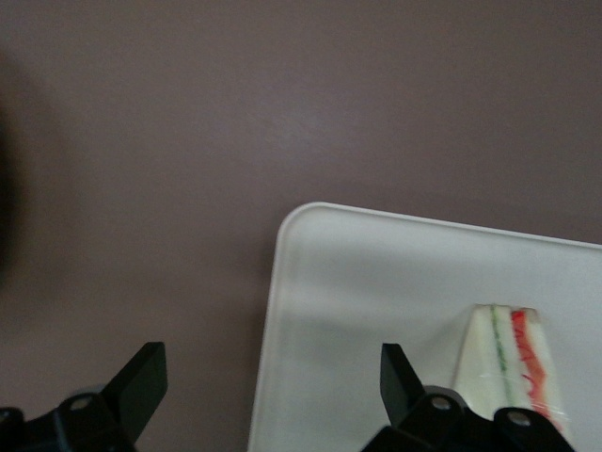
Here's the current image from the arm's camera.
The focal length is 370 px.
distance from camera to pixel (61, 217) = 0.318 m
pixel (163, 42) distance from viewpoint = 0.295 m
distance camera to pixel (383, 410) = 0.316 m
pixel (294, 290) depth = 0.309 m
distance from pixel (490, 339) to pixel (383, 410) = 0.110 m
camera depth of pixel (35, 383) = 0.339 m
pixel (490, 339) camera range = 0.283 m
